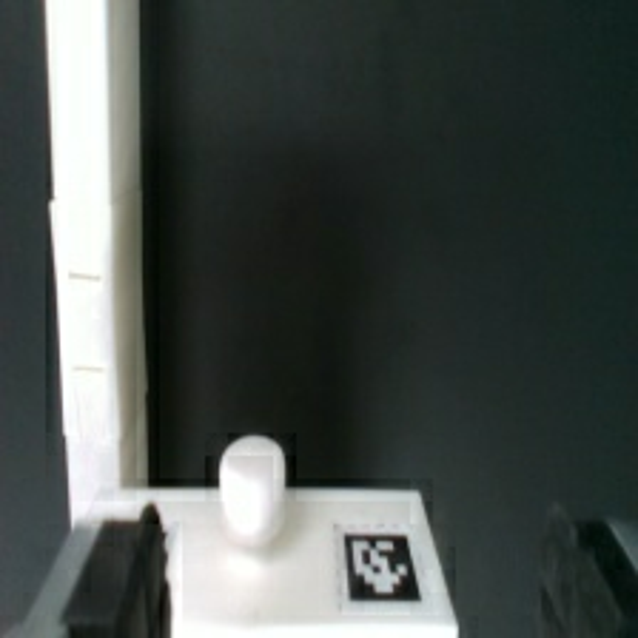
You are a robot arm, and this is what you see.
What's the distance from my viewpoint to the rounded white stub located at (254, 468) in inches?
4.9
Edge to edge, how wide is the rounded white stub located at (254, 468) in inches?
0.7
